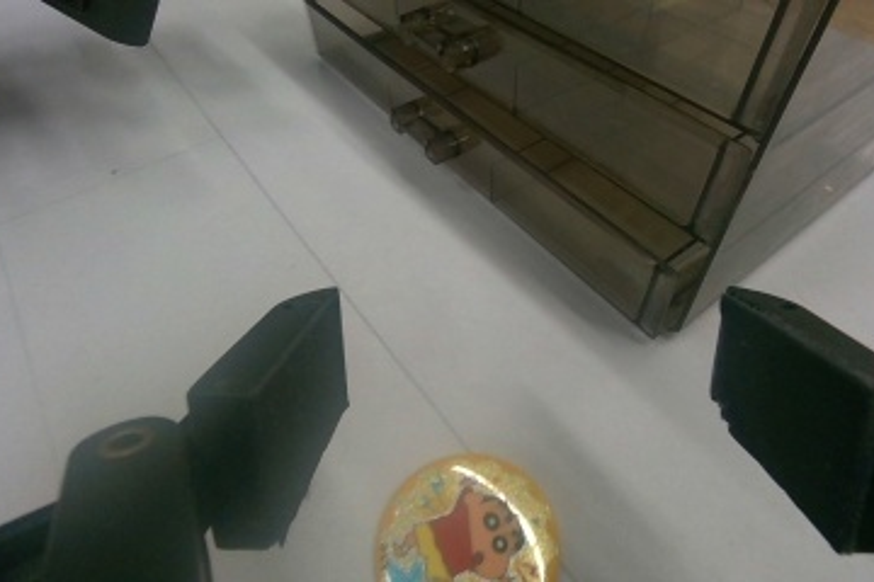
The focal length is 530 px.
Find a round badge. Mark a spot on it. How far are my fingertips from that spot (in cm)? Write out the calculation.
Where the fingertips would meet: at (524, 321), depth: about 11.2 cm
Round badge: at (467, 527), depth: about 12.5 cm
Ahead = object depth - fingertip depth = 12.5 - 11.2 = 1.3 cm
Right of the fingertips: about -1.2 cm
Down from the fingertips: about 5.0 cm
Straight-line distance = sqrt(ahead^2 + right^2 + down^2) = sqrt(1.3^2 + (-1.2)^2 + 5.0^2) = 5.3 cm
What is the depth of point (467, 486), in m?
0.131
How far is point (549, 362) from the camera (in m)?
0.160
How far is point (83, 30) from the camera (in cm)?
30.1
